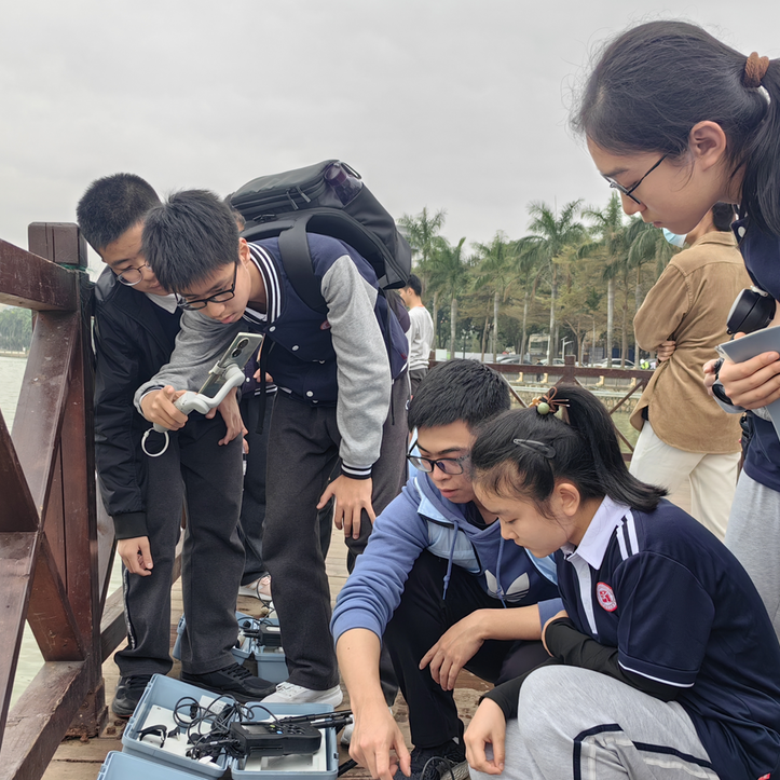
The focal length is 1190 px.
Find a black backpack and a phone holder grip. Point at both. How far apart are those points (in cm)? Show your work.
Black backpack: pixel (323, 215), depth ≈ 280.0 cm
Phone holder grip: pixel (197, 406), depth ≈ 271.7 cm
Difference across the image ≈ 53.3 cm
Depth difference = 280.0 - 271.7 = 8.3 cm
Total distance = sqrt(difference across the image^2 + depth difference^2) = sqrt(53.3^2 + 8.3^2) = 53.9 cm
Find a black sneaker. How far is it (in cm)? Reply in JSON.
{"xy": [232, 682], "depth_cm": 302.9}
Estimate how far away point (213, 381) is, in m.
2.767
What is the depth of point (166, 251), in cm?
252.0
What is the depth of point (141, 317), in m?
2.811
